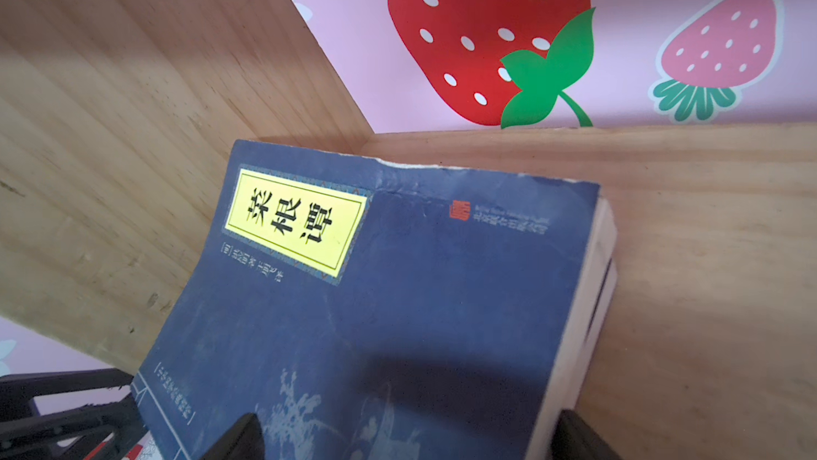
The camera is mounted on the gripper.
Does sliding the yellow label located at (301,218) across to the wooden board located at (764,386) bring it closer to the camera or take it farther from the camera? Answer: closer
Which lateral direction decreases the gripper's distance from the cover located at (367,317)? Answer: left
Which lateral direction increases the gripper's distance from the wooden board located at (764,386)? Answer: left
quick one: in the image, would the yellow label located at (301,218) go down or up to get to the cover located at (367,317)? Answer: down
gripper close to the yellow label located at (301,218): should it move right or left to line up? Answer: left
